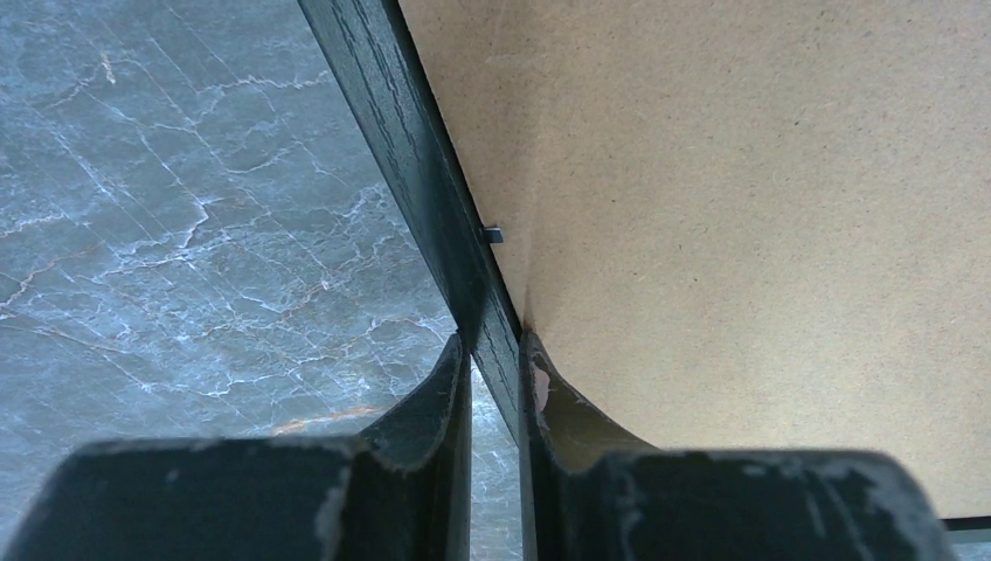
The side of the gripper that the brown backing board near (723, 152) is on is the right.
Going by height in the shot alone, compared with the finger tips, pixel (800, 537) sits lower.
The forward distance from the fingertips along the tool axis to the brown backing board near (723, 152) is 1.7 centimeters.
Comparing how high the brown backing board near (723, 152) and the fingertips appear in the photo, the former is higher.
